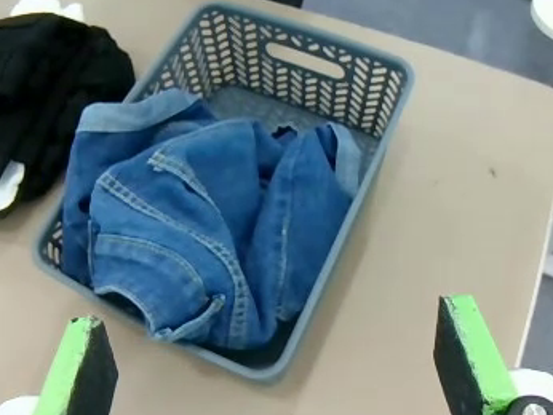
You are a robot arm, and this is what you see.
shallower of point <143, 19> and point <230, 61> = point <230, 61>
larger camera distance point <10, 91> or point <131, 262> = point <10, 91>
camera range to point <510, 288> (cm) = 53.3
